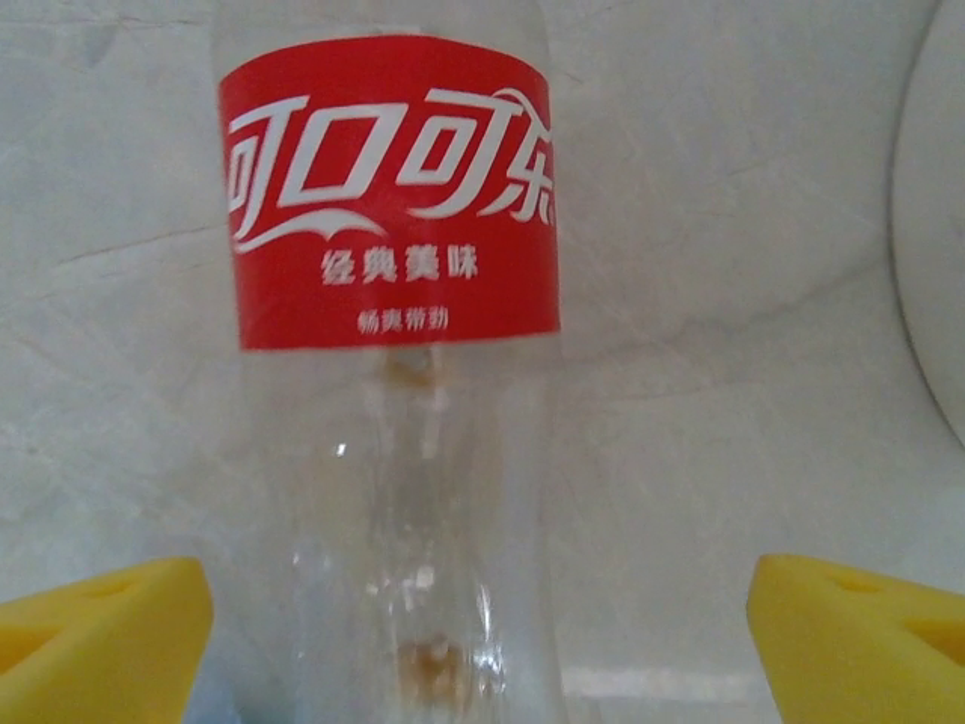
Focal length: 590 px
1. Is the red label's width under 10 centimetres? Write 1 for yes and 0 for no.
1
